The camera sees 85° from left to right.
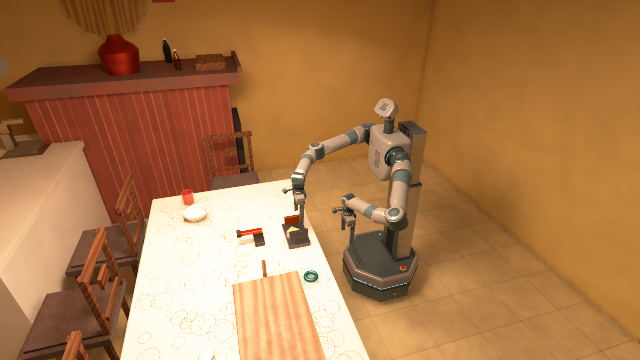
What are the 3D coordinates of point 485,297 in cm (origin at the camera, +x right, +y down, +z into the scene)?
(127.8, 90.7, 268.1)

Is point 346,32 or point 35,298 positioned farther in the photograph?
point 346,32

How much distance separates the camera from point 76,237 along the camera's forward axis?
266.1 cm

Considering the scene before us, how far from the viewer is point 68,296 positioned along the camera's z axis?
2.052 metres

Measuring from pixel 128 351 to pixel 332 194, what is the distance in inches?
105.11

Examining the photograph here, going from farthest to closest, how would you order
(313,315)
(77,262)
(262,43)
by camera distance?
(262,43)
(77,262)
(313,315)

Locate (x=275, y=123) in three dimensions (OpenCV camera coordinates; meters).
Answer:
(-0.523, -0.664, 4.079)

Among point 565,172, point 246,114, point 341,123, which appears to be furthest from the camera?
point 341,123

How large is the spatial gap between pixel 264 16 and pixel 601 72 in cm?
284.9

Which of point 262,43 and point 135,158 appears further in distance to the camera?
point 262,43

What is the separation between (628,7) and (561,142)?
0.947m

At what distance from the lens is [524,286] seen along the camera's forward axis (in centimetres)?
277.4

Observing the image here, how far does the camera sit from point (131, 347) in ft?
4.882

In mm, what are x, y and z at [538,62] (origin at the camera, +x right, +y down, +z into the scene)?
(1743, -937, 2770)

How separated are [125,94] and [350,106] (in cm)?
241.6

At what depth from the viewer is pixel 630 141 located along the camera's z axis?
2.223 m

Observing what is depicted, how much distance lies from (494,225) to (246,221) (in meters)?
2.511

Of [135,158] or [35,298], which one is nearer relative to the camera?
[35,298]

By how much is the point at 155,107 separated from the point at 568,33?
328.9 centimetres

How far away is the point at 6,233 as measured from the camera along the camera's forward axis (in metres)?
1.931

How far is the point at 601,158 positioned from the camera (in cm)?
241.1

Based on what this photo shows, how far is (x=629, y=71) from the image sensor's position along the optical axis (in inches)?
85.45

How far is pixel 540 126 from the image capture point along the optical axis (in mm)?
2838
